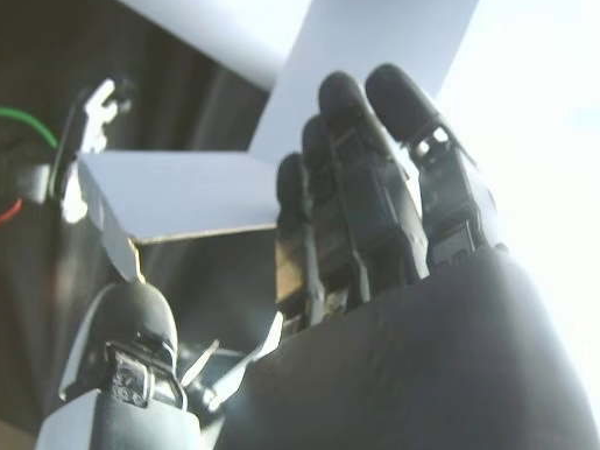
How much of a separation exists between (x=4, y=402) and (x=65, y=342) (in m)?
0.181

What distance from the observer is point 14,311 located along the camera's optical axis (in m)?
0.836

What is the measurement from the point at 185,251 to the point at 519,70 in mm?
773

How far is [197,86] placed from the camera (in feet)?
2.797

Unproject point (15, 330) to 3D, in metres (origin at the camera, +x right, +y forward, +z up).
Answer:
(-0.613, 0.838, -0.228)

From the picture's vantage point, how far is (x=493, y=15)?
212 mm

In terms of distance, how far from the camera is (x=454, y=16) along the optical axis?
214mm

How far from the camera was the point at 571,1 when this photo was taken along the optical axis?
0.239m

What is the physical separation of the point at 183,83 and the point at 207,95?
0.174ft

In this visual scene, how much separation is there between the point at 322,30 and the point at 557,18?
0.551 feet

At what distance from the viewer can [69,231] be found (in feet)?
2.818

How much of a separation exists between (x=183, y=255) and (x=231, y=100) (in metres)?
0.364

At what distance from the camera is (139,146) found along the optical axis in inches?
32.94

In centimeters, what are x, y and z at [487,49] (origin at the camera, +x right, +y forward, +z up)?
(10.6, 21.7, 9.9)

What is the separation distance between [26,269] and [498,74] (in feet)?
3.118

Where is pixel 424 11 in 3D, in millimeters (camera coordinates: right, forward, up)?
(75, 234, 129)

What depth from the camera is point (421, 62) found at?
0.223 meters

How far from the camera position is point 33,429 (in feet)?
2.785
